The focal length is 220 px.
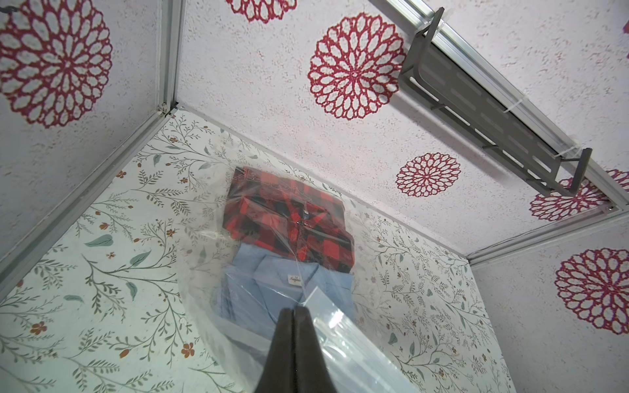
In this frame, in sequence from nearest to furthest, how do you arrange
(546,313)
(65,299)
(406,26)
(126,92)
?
1. (65,299)
2. (406,26)
3. (126,92)
4. (546,313)

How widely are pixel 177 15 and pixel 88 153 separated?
30.0 cm

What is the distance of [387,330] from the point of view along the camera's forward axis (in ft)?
1.609

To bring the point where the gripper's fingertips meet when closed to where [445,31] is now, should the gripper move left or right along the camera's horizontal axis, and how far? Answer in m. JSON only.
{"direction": "right", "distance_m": 0.252}

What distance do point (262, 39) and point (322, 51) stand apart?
12.5cm

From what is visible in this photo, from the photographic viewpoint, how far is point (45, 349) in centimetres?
26.5

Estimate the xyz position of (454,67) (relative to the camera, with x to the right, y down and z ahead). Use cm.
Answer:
(28.2, -21.5, 39.7)

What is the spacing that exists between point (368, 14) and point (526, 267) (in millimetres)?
917

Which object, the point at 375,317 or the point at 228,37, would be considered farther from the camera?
the point at 375,317

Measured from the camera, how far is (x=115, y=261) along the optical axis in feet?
1.110

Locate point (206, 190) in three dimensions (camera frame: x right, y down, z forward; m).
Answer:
(-0.196, -0.007, 0.468)

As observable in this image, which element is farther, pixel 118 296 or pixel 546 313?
pixel 546 313

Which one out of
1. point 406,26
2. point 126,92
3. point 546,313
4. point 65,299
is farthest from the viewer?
point 546,313

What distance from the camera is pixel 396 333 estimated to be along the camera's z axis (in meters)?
0.498

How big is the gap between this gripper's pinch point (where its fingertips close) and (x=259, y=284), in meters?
0.338

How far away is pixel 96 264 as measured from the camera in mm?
327

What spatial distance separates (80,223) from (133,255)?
0.300 ft

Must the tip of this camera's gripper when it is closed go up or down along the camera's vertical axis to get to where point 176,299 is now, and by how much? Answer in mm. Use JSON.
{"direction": "down", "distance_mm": 106}

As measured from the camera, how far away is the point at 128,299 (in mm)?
323

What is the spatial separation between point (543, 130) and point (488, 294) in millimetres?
557

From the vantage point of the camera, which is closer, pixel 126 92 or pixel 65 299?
pixel 65 299

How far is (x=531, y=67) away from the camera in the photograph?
420 millimetres

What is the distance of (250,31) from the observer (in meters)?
0.442

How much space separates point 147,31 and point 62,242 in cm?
38.1

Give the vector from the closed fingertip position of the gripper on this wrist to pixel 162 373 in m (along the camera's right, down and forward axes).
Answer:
(-0.186, 0.180, 0.205)

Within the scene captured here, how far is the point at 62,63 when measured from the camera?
30.1 cm

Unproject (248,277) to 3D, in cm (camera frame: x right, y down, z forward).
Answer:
(-9.4, 14.4, 40.8)
